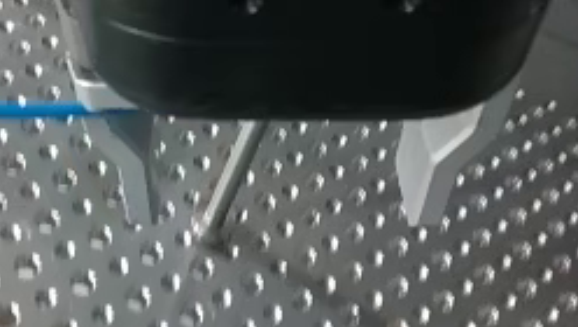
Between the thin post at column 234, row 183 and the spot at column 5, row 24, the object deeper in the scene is the spot at column 5, row 24.
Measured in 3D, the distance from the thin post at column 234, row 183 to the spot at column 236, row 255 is 3cm.
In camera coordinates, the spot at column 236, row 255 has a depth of 27cm.
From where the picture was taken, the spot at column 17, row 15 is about 31cm away.
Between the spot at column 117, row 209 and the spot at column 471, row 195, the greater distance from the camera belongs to the spot at column 471, row 195.
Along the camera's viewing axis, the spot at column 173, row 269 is 26cm out.
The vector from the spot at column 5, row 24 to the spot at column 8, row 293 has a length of 14cm.
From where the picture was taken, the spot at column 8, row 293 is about 23cm away.
